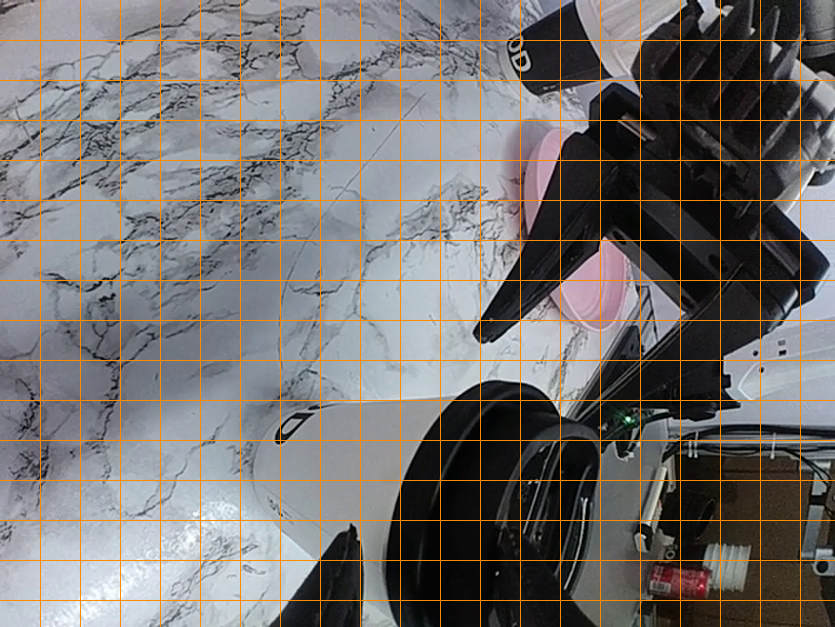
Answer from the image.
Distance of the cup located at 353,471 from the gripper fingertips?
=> 0.039 metres
